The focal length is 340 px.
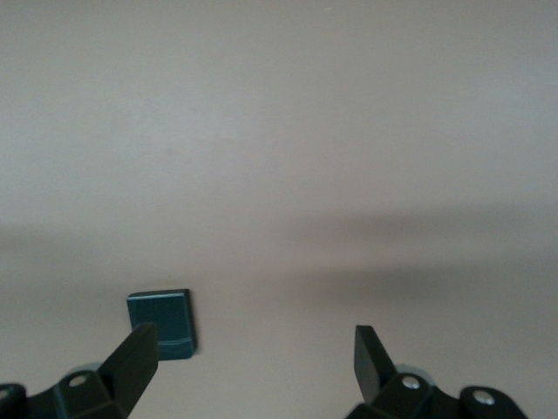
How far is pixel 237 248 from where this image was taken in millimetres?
399

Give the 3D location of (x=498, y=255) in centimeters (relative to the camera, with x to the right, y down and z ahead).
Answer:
(24.5, 5.0, 37.7)

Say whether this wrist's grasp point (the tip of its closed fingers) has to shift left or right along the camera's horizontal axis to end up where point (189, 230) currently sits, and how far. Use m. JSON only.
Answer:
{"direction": "left", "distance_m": 0.098}

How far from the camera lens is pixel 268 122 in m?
0.378

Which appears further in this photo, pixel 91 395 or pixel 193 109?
pixel 193 109

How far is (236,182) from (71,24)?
0.260 metres

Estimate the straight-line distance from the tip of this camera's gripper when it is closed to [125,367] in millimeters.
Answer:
63

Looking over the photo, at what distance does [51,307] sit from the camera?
427 millimetres

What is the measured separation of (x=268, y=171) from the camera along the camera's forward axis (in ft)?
1.263

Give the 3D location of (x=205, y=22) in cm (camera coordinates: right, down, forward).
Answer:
(-8.4, -20.8, 36.9)

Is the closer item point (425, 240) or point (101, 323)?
point (425, 240)

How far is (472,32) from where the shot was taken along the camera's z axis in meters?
0.350

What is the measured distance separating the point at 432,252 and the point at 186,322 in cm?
29.9

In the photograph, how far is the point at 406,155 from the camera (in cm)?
37.1

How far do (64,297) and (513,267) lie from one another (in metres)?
0.540

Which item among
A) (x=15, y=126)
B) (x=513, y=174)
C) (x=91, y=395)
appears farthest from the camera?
(x=15, y=126)

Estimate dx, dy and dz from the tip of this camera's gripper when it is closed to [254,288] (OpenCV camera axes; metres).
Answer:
(-0.021, 0.033, 0.240)

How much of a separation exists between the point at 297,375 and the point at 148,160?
31.7 centimetres

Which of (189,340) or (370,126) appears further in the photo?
(189,340)

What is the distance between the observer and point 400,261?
387 millimetres

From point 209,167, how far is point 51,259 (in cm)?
23.5

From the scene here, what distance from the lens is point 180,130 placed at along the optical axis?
387 mm

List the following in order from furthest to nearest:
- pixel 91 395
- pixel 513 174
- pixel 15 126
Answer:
1. pixel 15 126
2. pixel 513 174
3. pixel 91 395

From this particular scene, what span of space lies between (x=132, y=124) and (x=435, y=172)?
348mm

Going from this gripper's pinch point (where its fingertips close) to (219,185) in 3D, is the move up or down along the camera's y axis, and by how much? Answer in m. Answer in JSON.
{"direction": "up", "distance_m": 0.089}

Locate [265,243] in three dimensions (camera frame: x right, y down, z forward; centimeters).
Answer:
(-1.8, 3.9, 39.6)

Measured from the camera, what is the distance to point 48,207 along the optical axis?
41.0 cm
